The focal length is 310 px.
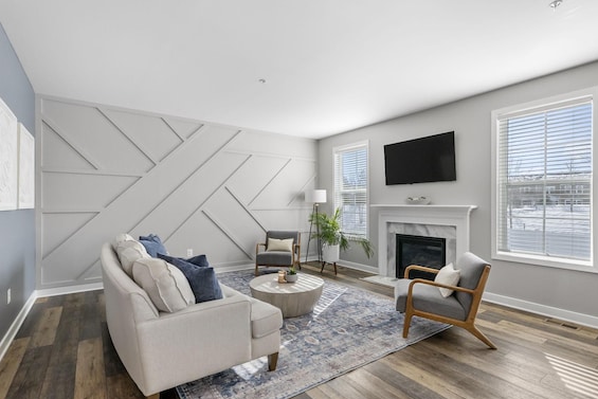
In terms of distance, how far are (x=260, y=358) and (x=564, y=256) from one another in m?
3.36

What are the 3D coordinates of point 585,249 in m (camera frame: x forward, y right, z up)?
(3.21, 2.98, -0.52)

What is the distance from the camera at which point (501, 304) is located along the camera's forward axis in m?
3.77

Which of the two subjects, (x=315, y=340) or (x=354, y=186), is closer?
(x=315, y=340)

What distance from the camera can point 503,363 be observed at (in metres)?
2.40

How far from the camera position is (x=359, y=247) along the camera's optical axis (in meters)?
5.79

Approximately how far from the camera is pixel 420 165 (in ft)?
15.5

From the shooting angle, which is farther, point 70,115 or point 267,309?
point 70,115

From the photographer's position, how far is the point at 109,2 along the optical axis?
89.3 inches

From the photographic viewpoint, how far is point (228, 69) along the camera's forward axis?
11.0ft

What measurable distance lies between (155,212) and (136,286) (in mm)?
3207

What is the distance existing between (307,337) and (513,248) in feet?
9.09

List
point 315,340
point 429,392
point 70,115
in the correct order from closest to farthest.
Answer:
point 429,392 → point 315,340 → point 70,115

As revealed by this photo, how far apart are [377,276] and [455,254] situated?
1.34 m

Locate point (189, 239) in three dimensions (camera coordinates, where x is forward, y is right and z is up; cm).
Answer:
(516, -177, -65)

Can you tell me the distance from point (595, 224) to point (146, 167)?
220 inches

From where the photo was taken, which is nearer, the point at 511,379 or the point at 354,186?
the point at 511,379

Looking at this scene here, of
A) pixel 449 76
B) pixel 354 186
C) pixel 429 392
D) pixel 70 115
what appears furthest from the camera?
pixel 354 186

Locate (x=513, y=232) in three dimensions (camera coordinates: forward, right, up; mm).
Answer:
(3775, 2615, -399)

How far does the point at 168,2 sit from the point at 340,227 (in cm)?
466

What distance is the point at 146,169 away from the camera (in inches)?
189

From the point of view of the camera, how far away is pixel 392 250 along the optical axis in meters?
5.11

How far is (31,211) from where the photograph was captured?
387 cm
